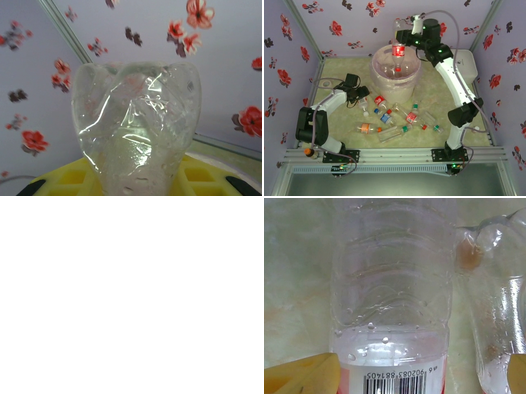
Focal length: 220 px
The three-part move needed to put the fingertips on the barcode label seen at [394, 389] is 13 millimetres to the left, 16 millimetres down and 8 millimetres back.
